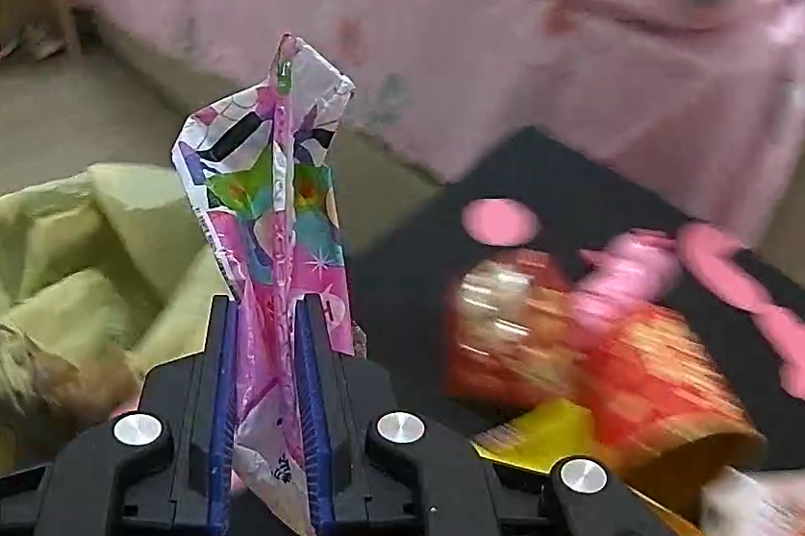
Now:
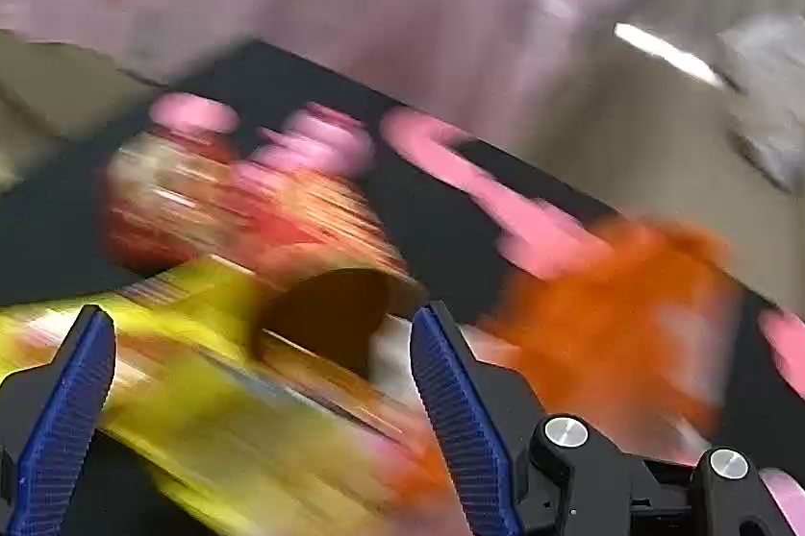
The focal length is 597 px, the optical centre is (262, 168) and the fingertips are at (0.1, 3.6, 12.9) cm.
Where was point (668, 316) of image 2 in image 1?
out of view
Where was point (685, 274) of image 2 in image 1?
out of view
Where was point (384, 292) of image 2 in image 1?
[732, 447]
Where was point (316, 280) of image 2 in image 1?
[690, 445]
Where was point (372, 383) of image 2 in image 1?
[705, 534]
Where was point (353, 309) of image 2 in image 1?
[703, 465]
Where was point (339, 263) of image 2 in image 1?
[713, 428]
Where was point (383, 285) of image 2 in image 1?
[734, 441]
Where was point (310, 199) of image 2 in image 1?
[661, 345]
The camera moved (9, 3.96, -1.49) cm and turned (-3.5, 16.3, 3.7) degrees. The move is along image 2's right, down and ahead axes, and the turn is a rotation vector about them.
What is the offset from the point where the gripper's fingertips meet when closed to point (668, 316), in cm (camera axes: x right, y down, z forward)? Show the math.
Match in image 1: out of view, so can't triangulate
Estimated depth ≈ 16.7 cm
Right of the camera ≈ 14.1 cm
Down from the camera ≈ 5.2 cm
From the fingertips = (right, down, depth) - fingertips = (14.1, 5.2, 16.7) - (0.1, 3.6, 12.9) = (14.0, 1.6, 3.8) cm
Between the fingers? no
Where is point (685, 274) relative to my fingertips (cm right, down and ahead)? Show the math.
Match in image 1: out of view, so can't triangulate
Estimated depth ≈ 16.3 cm
Right of the camera ≈ 14.4 cm
Down from the camera ≈ 3.6 cm
From the fingertips = (right, down, depth) - fingertips = (14.4, 3.6, 16.3) - (0.1, 3.6, 12.9) = (14.3, 0.0, 3.4) cm
Between the fingers? no
